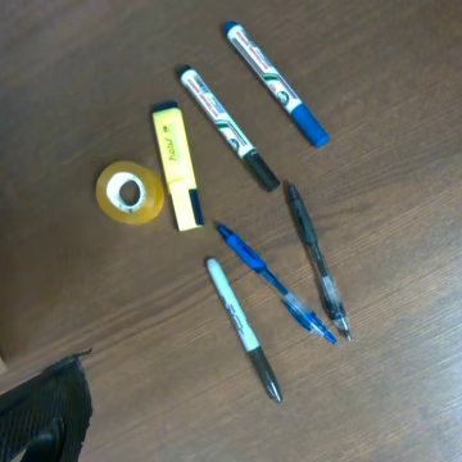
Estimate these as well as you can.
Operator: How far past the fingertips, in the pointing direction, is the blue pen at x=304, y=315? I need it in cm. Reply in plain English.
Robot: Moving straight along its axis, the tool tip reaches the level of the blue pen at x=304, y=315 after 22.4 cm.
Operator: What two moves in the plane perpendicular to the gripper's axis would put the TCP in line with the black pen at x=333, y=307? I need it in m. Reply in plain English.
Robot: Aligning the claw with the black pen at x=333, y=307 in the gripper's own frame takes 0.032 m to the right and 0.138 m down.
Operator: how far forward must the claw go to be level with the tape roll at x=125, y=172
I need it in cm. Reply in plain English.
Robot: Measured along the approach axis, the fingertips are short of the tape roll at x=125, y=172 by 28.2 cm.
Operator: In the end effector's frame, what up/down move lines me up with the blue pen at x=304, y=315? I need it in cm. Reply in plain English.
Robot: In the tool frame, the vertical correction needed to align with the blue pen at x=304, y=315 is 14.4 cm down.
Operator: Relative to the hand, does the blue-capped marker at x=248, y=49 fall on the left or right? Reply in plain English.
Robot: With the gripper as reference, the blue-capped marker at x=248, y=49 sits to the left.
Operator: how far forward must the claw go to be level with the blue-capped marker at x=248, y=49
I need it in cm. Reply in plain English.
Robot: Looking down the gripper's axis, the fingertips are behind the blue-capped marker at x=248, y=49 by 32.9 cm.
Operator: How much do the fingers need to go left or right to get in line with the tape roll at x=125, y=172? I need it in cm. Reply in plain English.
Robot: Lining my fingers up with the tape roll at x=125, y=172 takes a sideways move of 15.1 cm to the left.
